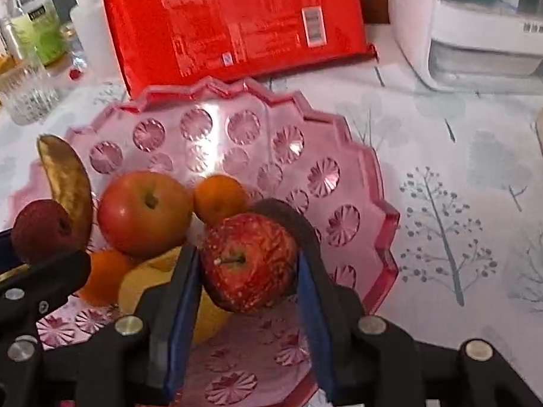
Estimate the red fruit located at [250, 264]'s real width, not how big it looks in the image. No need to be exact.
about 3cm
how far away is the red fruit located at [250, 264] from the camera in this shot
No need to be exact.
about 10cm
